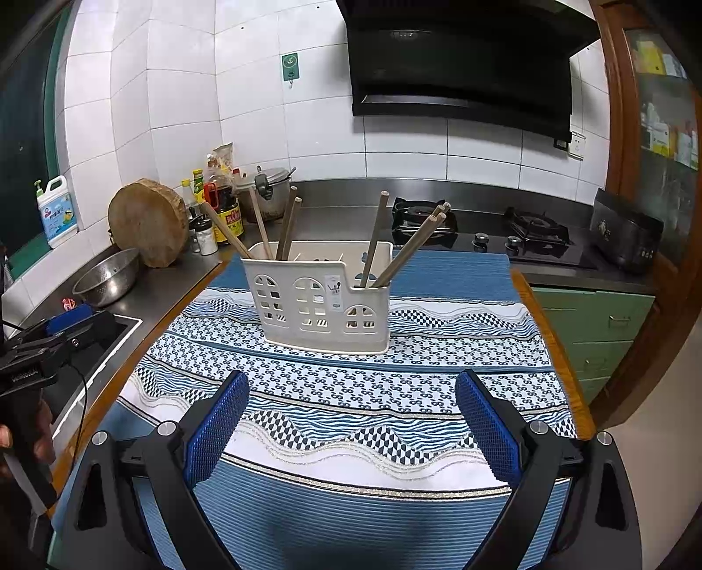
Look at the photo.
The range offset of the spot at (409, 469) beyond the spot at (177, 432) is 17 cm.
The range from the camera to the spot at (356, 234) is 83 cm.
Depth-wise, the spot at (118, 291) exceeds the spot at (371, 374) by 24 cm.
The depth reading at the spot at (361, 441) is 27 cm.
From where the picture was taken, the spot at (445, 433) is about 27 cm away.
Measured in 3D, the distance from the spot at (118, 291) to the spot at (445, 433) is 88 cm.
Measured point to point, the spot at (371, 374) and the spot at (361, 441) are 10 cm apart.
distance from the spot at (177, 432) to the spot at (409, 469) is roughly 25 cm
